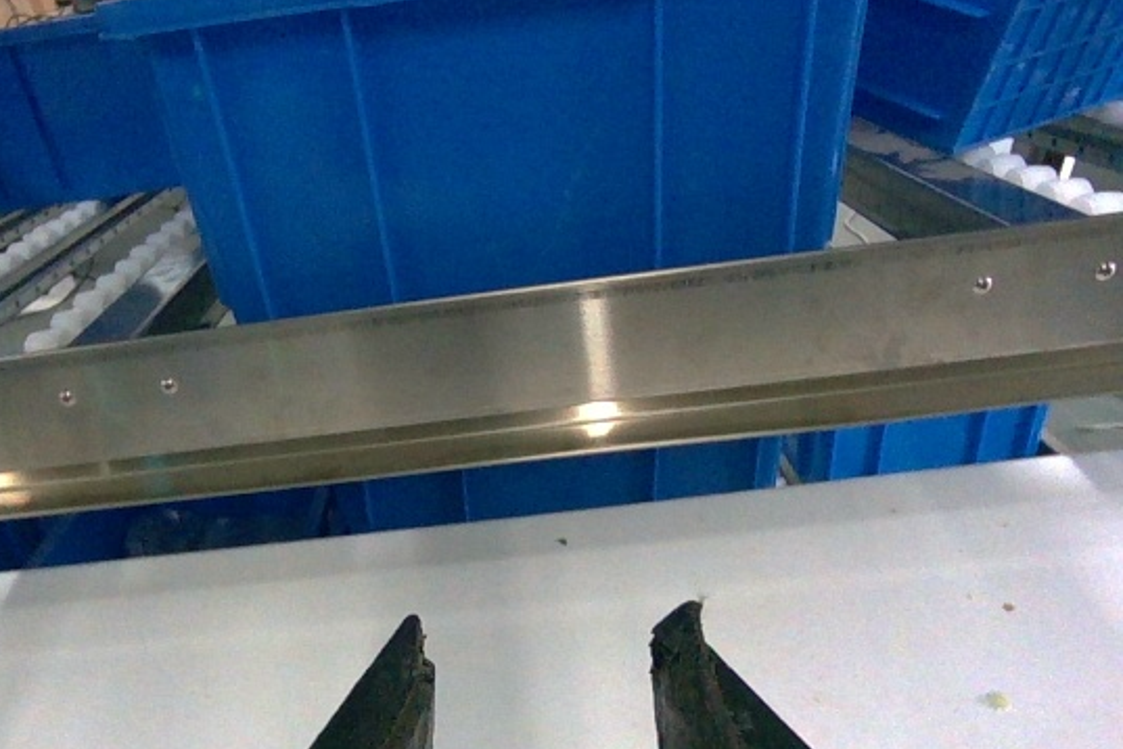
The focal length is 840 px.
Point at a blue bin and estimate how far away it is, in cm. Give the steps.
Location: (51, 105)
Edges: (24, 28), (55, 201)
Span in the image = √((55 − 24)² + (201 − 28)²) = 176 px
True span ≈ 16.7 cm
Depth = focal length × true span ÷ span in the image = 840 × 16.7 ÷ 176 = 79.7 cm
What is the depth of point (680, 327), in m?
0.41
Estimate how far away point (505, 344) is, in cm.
41.7
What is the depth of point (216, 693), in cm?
46.6
